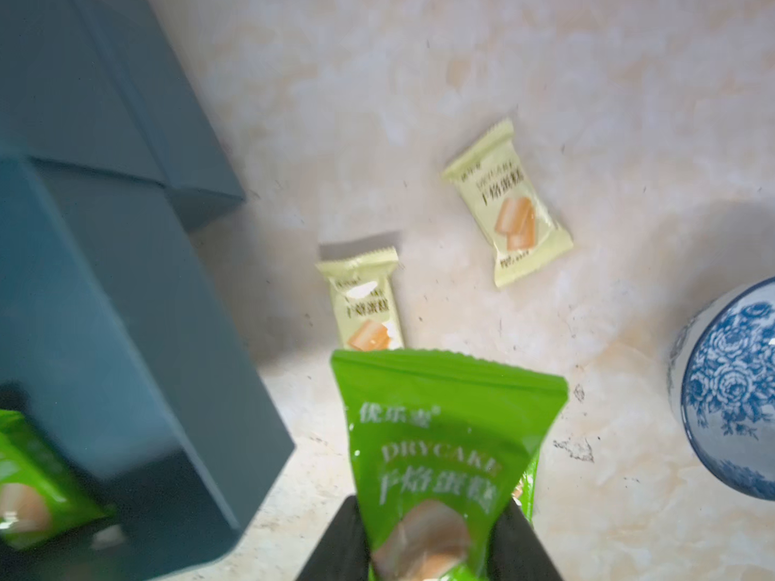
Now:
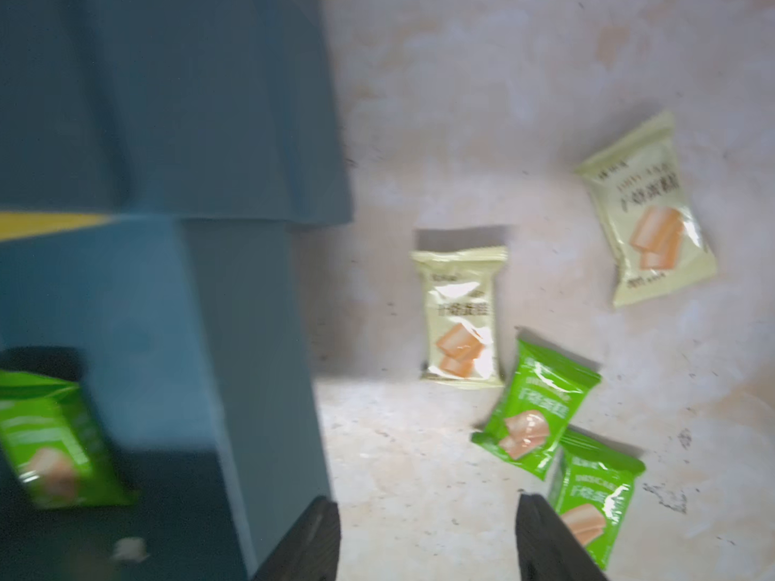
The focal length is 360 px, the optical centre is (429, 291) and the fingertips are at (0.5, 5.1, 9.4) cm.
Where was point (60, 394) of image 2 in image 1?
[4, 425]
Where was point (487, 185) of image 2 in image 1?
[375, 199]
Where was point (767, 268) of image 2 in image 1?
[612, 236]
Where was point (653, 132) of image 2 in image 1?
[498, 137]
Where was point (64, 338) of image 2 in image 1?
out of view
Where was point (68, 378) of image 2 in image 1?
[8, 408]
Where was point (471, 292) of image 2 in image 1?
[372, 292]
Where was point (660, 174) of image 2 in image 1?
[508, 170]
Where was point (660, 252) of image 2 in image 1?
[521, 234]
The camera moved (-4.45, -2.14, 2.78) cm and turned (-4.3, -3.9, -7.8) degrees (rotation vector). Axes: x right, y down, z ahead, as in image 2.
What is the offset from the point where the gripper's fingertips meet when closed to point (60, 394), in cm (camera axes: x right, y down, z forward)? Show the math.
In image 1: (4, 425)
Lens distortion: small, but non-square pixels can throw off triangulation
Depth by eye ≈ 19.4 cm
Right of the camera ≈ -20.1 cm
Down from the camera ≈ 5.2 cm
Offset = (right, down, depth) − fingertips = (-20.1, 5.2, 19.4) − (0.5, 5.1, 9.4) = (-20.6, 0.1, 10.0) cm
Between the fingers? no
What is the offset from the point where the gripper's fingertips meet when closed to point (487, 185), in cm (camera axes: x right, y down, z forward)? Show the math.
In image 1: (375, 199)
Lens distortion: small
Corrected for the turn = (375, 199) rotated by (4.3, 3.9, 7.8) degrees = (414, 165)
Disparity in x = 414 − 487 = -73 px
Pixels from centre = 414 − 429 = -15 px
Depth = (focal length × move right − pixels from centre × move ahead) / disparity = (360 × (-4.45) − (-15) × 2.78) / (-73) = (-1602 − (-41.7)) / (-73) = -1560.3 / (-73) = 21.4 cm
Right of the camera ≈ 3.5 cm
Down from the camera ≈ -5.9 cm
Offset = (right, down, depth) − fingertips = (3.5, -5.9, 21.4) − (0.5, 5.1, 9.4) = (3.0, -11.0, 12.0) cm
Between the fingers? no
